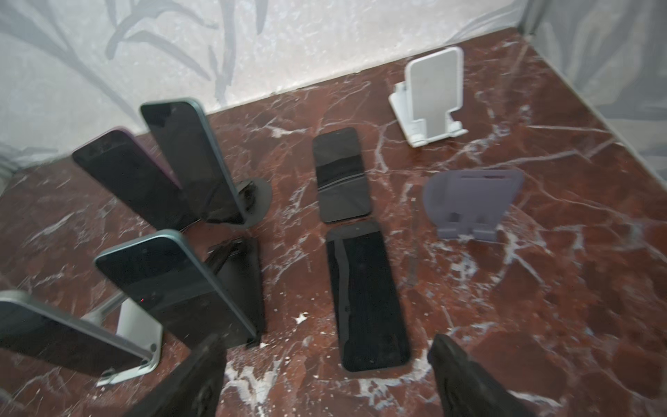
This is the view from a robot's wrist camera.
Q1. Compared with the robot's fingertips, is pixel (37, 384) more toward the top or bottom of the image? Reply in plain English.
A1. Pixel (37, 384) is nearer the bottom of the image than the robot's fingertips.

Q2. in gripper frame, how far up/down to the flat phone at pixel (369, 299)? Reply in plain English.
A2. Move the gripper 4.3 inches down.

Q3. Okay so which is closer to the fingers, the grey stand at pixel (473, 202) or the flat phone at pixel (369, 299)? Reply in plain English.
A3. The flat phone is closer.

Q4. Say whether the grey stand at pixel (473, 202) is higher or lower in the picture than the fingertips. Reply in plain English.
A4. The grey stand at pixel (473, 202) is higher in the picture.

